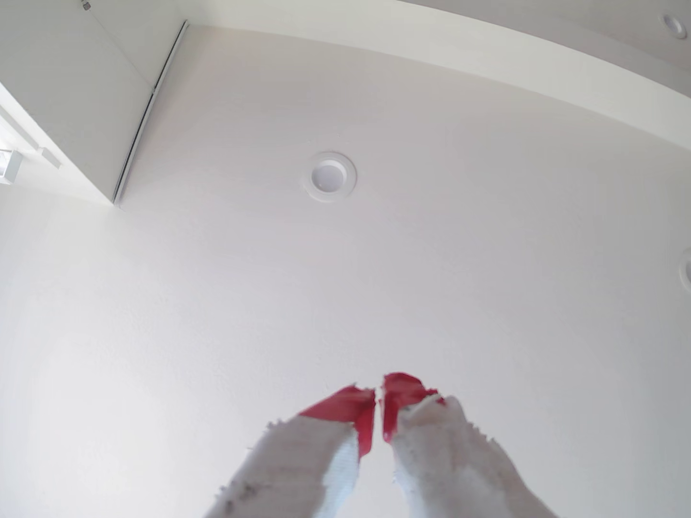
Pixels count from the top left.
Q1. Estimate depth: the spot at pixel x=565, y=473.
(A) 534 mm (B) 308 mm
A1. (A)

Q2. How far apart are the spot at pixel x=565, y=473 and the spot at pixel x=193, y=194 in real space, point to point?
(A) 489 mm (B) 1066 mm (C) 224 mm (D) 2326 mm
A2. (A)

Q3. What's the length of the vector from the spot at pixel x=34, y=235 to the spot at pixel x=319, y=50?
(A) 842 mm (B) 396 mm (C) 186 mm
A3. (B)

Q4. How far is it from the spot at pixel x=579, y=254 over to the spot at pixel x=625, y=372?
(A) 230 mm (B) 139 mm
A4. (B)

